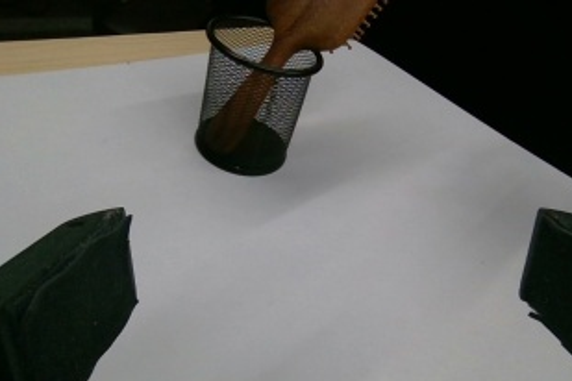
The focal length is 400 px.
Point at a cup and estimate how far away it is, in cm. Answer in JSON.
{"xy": [254, 91], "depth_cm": 28.7}
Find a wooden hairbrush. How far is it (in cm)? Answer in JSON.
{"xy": [313, 23], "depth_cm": 30.6}
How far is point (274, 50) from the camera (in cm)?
31.7
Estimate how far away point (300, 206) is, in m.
0.335
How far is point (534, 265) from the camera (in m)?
0.086
